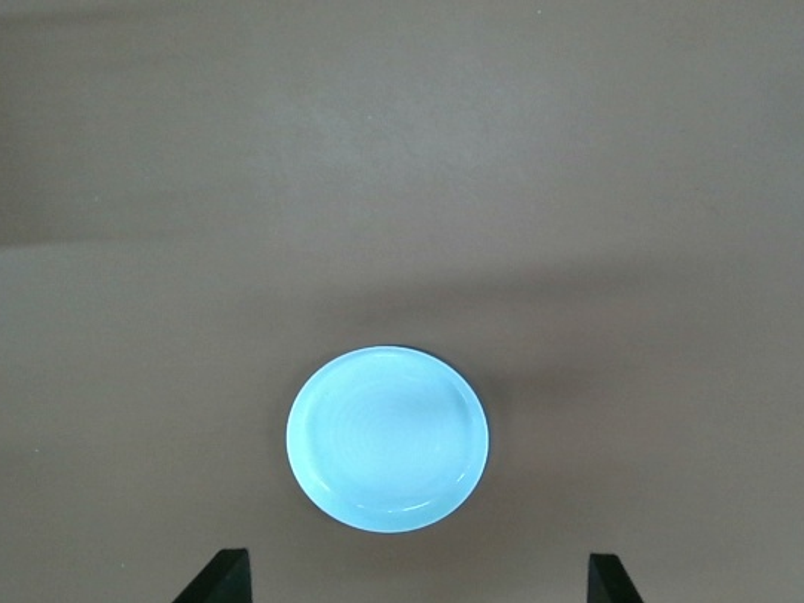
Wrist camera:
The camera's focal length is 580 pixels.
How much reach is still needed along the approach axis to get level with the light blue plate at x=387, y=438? To be level with the light blue plate at x=387, y=438, the gripper must still advance 377 millimetres.
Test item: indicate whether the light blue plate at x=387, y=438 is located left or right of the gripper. Compared with the jaws, the light blue plate at x=387, y=438 is off to the left.
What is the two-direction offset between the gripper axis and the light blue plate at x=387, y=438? The alignment correction needed for the light blue plate at x=387, y=438 in the tool frame is 57 millimetres to the left and 60 millimetres down.
